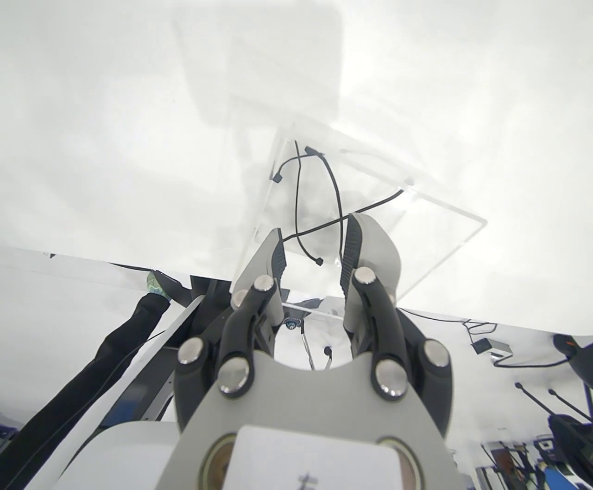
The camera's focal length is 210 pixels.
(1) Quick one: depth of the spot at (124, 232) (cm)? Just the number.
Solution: 14.5
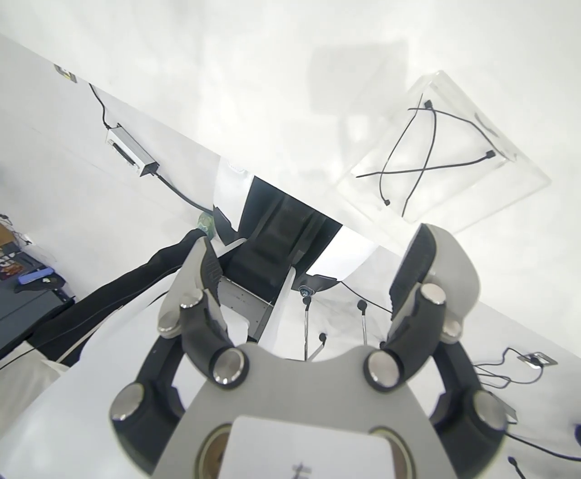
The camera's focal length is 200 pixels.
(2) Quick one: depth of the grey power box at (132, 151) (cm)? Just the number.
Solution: 114.6
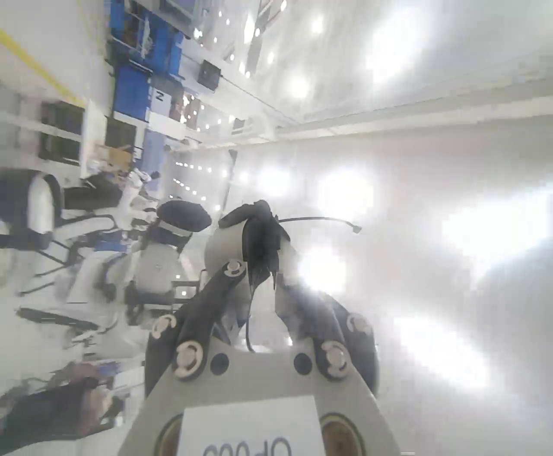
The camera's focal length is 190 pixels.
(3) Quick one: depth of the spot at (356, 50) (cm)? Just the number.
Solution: 403.3
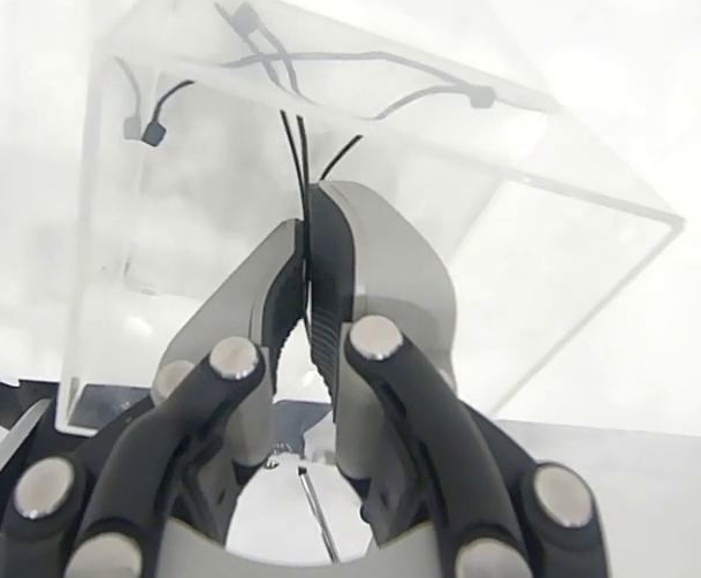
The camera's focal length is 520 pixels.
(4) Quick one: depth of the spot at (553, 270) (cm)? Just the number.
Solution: 15.6
